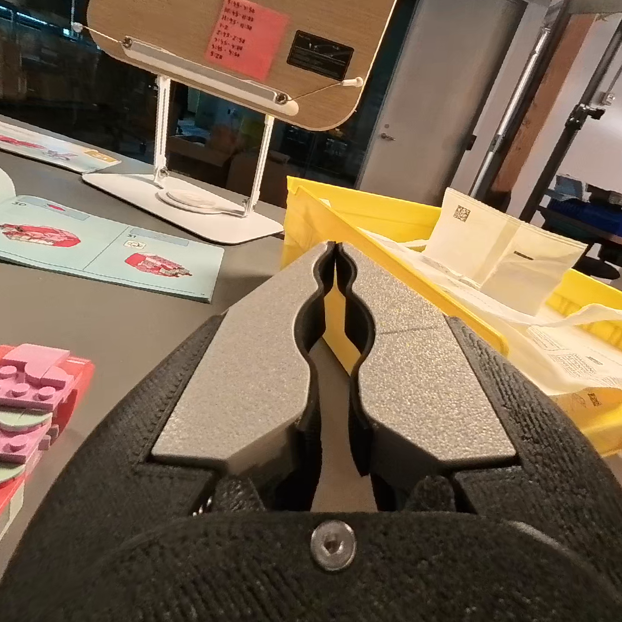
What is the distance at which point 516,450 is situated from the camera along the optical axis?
6.5cm

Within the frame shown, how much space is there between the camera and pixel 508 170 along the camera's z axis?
2585 millimetres

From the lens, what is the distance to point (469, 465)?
64mm

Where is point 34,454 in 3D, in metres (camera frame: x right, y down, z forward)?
(-0.092, 0.047, 0.141)

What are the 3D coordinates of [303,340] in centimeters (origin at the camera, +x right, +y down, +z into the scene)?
(-0.1, 0.7, 10.6)

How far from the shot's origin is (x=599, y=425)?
0.686ft

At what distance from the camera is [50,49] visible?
356.0 centimetres

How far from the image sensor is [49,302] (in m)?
0.26

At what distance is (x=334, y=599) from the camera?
4.8 centimetres

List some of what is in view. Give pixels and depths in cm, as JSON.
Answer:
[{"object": "open instruction booklet", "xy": [43, 232], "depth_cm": 33.2}, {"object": "grey table", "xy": [27, 317], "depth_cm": 24.3}, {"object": "wooden-backed stand", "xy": [245, 4], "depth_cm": 42.2}, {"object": "pink sticky note", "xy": [249, 39], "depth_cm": 42.7}]

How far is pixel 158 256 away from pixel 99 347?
0.14 m

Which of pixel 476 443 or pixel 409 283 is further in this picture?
pixel 409 283

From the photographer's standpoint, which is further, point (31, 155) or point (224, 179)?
point (224, 179)

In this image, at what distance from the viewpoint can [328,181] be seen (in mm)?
4259

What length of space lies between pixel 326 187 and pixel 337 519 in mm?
363

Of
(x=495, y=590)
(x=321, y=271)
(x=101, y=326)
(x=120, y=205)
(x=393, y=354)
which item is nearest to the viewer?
(x=495, y=590)

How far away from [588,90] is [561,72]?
2401mm

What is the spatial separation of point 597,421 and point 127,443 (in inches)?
9.55
